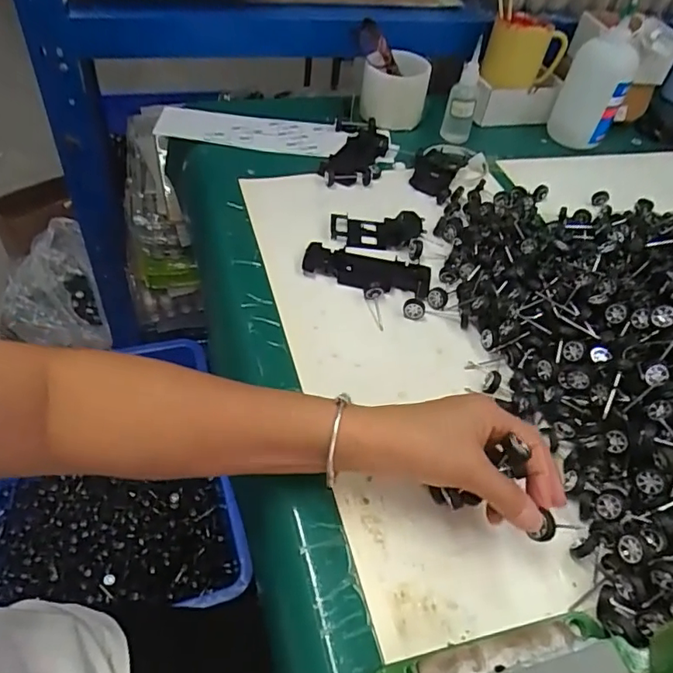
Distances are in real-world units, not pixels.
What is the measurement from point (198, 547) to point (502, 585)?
78.7 centimetres

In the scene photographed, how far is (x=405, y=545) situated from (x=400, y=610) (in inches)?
1.59

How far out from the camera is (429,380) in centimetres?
47.5

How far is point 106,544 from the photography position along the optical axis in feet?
3.14

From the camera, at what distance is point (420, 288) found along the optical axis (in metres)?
0.52

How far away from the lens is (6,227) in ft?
4.64

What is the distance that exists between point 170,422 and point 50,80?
1.966 feet

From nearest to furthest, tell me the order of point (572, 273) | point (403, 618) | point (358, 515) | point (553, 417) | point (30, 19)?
point (403, 618) < point (358, 515) < point (553, 417) < point (572, 273) < point (30, 19)

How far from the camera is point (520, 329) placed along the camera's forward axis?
476mm

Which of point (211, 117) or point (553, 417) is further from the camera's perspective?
point (211, 117)

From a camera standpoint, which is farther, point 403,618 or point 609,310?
point 609,310

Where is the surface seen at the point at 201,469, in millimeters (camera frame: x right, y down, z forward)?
(-88, 87, 357)

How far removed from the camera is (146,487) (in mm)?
1001

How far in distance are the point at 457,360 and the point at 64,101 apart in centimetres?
62.2

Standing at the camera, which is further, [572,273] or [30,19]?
[30,19]

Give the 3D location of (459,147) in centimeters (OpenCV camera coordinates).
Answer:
(15.8, -24.2, 70.4)

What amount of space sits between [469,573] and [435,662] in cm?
7.3

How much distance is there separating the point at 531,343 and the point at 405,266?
14.7 centimetres

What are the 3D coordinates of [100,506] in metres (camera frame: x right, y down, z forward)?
(-0.442, 0.319, 1.027)

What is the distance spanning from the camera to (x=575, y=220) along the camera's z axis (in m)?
0.60

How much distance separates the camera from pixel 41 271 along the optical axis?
119.7cm

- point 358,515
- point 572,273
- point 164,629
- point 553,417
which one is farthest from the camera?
point 164,629

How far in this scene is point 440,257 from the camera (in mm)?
561
